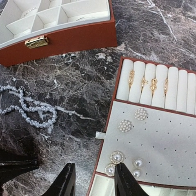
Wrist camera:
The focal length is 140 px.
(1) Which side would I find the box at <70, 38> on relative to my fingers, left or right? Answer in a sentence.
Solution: To reach the box at <70, 38>, the hand has to go left.
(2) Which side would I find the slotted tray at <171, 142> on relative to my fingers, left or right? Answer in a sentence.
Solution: To reach the slotted tray at <171, 142>, the hand has to go right.
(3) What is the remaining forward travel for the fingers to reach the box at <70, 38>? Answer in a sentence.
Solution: Moving straight along its axis, the tool tip reaches the level of the box at <70, 38> after 14.5 cm.
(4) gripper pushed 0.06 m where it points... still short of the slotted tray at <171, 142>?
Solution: no
